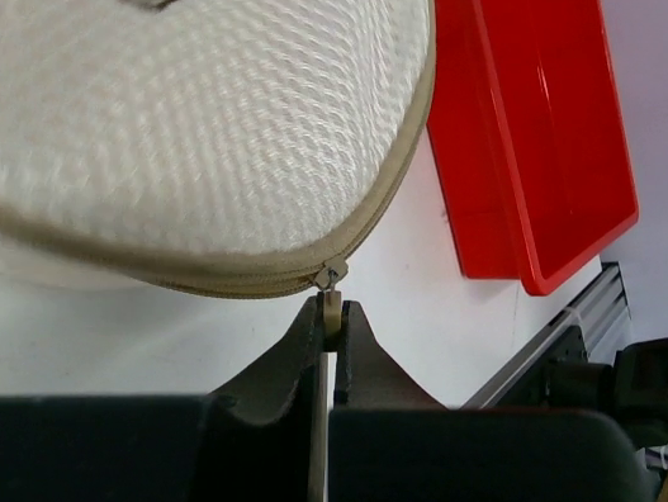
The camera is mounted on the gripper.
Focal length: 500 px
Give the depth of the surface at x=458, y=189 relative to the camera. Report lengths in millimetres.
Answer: 418
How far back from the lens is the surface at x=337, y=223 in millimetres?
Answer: 125
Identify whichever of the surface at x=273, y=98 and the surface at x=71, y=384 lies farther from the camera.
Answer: surface at x=71, y=384
